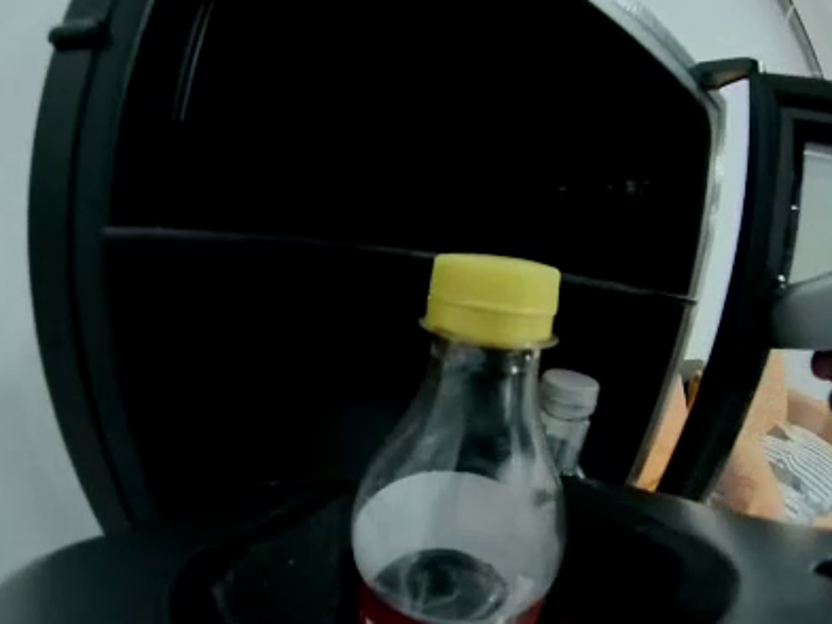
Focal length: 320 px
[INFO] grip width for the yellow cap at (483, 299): 1.8 centimeters
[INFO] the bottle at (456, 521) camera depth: 6.2 centimeters
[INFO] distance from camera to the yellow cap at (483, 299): 6.2 centimeters
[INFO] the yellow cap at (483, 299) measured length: 2.7 centimeters
